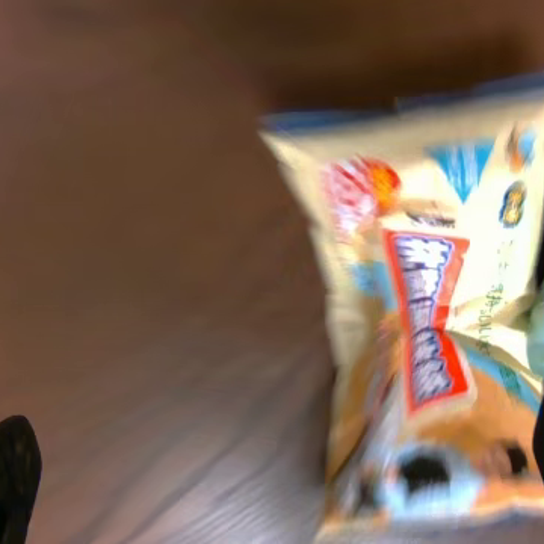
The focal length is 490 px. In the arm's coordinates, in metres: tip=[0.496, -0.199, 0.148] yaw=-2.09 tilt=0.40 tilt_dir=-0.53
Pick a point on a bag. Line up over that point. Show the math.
Bag: pixel (428, 319)
Going straight down, the gripper lands at: (272, 324)
Offset right in the image ≈ 0.074 m
Offset up in the image ≈ 0.008 m
Image right, in the arm's axes = (cos(yaw), sin(yaw)) = (cos(-2.09), sin(-2.09)) = (-0.496, -0.868)
Image up, in the arm's axes = (-sin(yaw), cos(yaw)) = (0.868, -0.496)
Move = offset right × image right + offset up × image up = 0.074 × (-0.496, -0.868) + 0.008 × (0.868, -0.496) = (-0.030, -0.068) m
New position = tip + move = (0.496, -0.199) + (-0.030, -0.068) = (0.466, -0.267) m
Distance to move = √((-0.030)² + (-0.068)²) = 0.074 m
Lined up to begin with (within 0.02 m)? 0.074 ≥ 0.02, so no
